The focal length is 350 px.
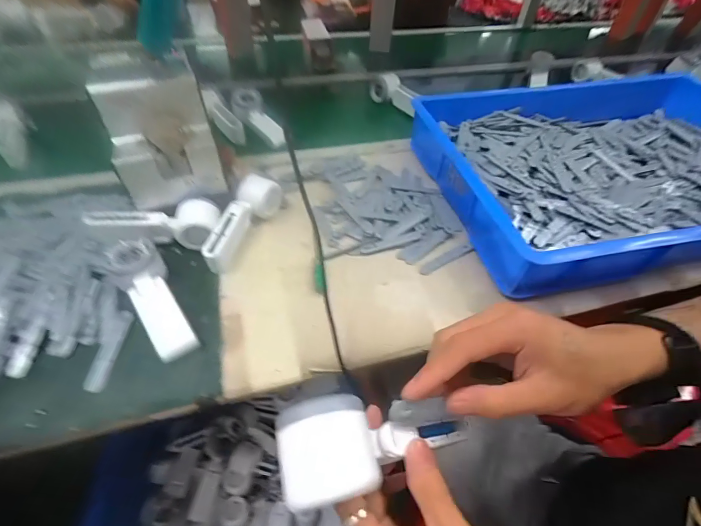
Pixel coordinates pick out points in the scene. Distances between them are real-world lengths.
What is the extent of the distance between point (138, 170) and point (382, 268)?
0.334 m

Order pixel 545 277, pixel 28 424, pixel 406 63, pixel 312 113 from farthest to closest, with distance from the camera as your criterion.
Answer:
1. pixel 406 63
2. pixel 312 113
3. pixel 545 277
4. pixel 28 424

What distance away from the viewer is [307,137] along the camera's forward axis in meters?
0.998

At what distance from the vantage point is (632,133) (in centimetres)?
70.2

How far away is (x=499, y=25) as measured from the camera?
50.49 inches

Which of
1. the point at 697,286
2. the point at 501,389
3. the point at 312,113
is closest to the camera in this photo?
the point at 501,389

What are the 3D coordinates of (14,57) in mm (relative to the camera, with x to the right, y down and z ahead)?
(-962, -589, 1013)

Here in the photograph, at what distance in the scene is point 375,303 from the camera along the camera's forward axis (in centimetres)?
44.2

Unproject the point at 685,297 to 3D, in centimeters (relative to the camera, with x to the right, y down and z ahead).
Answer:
(46.7, 4.8, 48.9)

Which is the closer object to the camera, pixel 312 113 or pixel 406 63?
pixel 312 113

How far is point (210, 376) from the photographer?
379 mm

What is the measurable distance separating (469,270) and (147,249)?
415 mm

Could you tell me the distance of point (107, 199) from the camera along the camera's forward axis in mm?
547

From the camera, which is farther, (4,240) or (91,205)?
(91,205)

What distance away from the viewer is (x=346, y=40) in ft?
3.715

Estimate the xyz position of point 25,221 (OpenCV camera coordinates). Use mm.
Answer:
(-446, -57, 485)

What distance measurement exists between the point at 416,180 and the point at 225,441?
66.6 centimetres

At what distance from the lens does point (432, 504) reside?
225 mm

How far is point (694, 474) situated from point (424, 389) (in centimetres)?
26.8

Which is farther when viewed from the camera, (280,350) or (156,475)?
(156,475)

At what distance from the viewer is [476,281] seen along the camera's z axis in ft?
1.532

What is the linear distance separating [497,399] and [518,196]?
0.349 m

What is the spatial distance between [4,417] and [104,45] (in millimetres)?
1031
